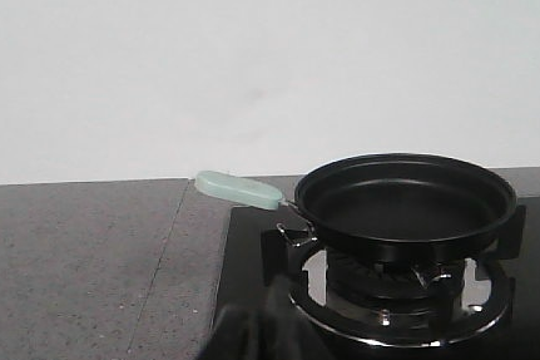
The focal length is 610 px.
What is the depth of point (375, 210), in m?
0.53
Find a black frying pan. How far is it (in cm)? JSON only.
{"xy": [381, 207], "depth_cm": 52.8}
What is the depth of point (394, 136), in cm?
75.1
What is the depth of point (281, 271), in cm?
49.5
